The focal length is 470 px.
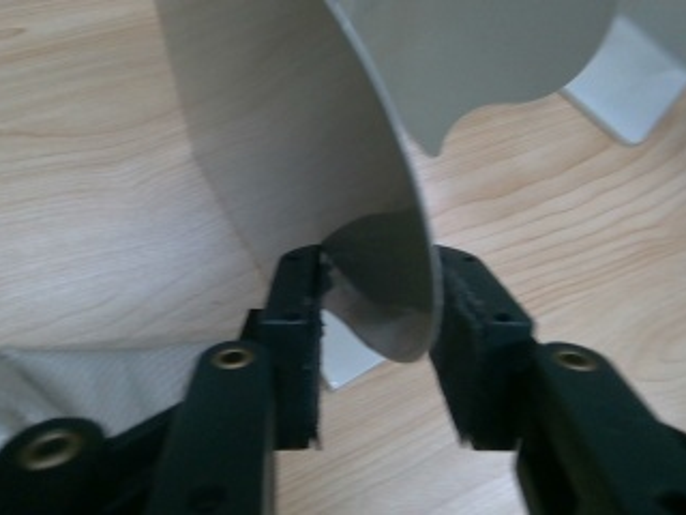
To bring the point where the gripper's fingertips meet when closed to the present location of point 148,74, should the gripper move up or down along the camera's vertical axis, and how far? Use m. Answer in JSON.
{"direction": "up", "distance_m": 0.103}

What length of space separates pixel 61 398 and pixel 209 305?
70 mm

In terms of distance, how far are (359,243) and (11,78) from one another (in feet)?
0.762

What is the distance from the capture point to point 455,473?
20.7 cm

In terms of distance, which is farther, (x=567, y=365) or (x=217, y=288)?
(x=217, y=288)

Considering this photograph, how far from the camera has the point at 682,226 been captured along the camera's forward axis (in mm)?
273

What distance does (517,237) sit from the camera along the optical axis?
0.251 metres

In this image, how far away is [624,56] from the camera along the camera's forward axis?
0.309 m

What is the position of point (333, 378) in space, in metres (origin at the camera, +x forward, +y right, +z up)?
(0.209, -0.005, -0.055)

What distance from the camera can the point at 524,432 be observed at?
0.075 metres

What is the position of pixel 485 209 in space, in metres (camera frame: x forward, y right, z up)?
(0.252, 0.076, 0.026)

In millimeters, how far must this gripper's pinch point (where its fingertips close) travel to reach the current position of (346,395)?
111

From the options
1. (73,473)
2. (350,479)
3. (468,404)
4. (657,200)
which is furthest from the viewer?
(657,200)

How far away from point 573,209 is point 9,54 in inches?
12.20

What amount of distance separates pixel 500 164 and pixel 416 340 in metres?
0.201

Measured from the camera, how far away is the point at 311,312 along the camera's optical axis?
0.083 meters

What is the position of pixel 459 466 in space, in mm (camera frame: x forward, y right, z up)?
(208, 52, -93)

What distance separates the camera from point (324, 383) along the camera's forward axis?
0.683ft

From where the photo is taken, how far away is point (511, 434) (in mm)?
79

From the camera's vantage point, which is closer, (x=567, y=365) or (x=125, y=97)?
(x=567, y=365)

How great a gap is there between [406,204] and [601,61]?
0.303 metres

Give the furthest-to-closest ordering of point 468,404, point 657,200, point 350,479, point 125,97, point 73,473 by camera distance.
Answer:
point 657,200, point 125,97, point 350,479, point 468,404, point 73,473

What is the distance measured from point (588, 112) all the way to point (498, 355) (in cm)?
26.9

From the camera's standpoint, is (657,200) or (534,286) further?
(657,200)

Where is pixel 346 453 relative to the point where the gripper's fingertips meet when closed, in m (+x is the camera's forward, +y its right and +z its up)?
(0.088, -0.006, -0.078)

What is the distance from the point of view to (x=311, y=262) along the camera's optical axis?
0.327ft

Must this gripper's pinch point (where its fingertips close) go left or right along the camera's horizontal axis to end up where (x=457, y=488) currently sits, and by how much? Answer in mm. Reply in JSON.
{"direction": "right", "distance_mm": 43}
